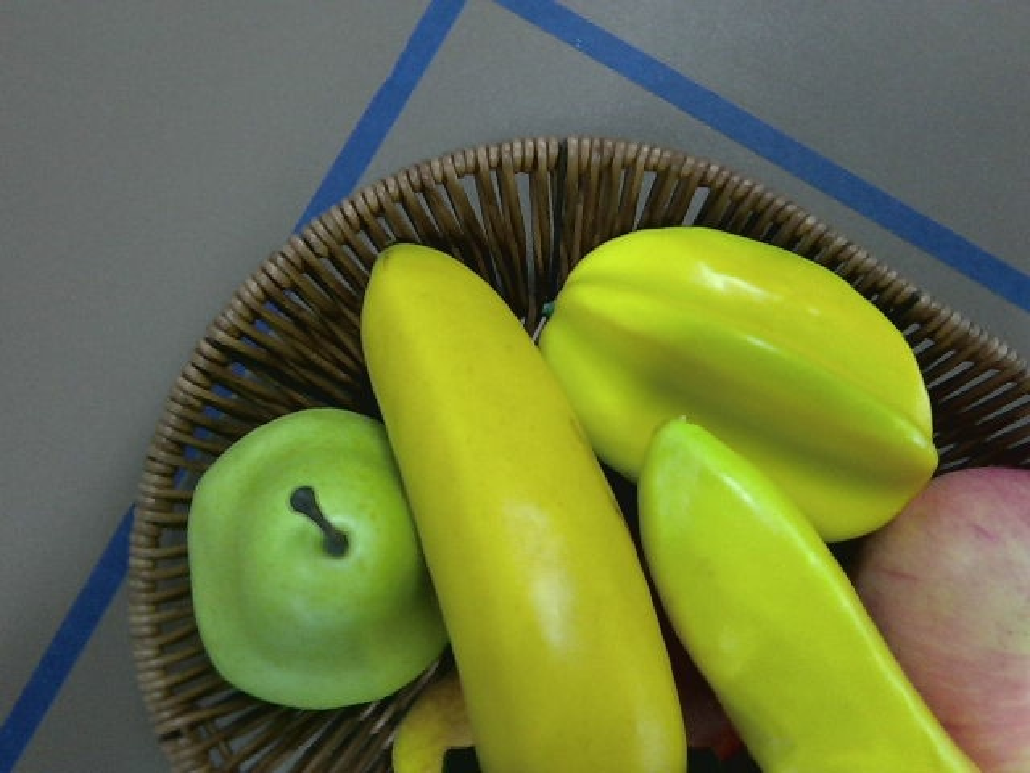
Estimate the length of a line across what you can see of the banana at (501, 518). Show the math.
True size ≈ 4.1 cm
Edges: (422, 541), (609, 488)
Size in pixels = √((609 − 422)² + (541 − 488)²) = 194 px
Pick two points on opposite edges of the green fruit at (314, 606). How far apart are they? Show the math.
True size ≈ 6.9 cm
Edges: (261, 427), (343, 704)
Size in pixels = √((343 − 261)² + (704 − 427)²) = 289 px
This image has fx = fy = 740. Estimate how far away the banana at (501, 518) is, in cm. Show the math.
Distance = focal length × true size / size in pixels = 740 × 4.1 / 194 = 15.6 cm
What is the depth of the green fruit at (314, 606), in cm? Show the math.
Distance = focal length × true size / size in pixels = 740 × 6.9 / 289 = 17.7 cm
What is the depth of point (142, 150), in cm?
24.1
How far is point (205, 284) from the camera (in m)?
0.24
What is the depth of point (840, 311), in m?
0.18
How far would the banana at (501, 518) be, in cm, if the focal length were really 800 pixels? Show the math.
Distance = focal length × true size / size in pixels = 800 × 4.1 / 194 = 16.9 cm
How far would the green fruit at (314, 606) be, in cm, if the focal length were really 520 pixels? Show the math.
Distance = focal length × true size / size in pixels = 520 × 6.9 / 289 = 12.4 cm
